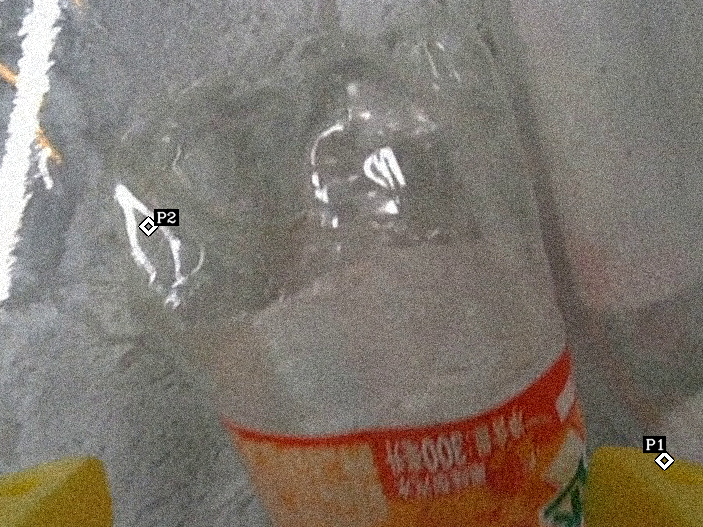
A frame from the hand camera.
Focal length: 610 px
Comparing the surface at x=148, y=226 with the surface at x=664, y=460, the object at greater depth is the surface at x=148, y=226.
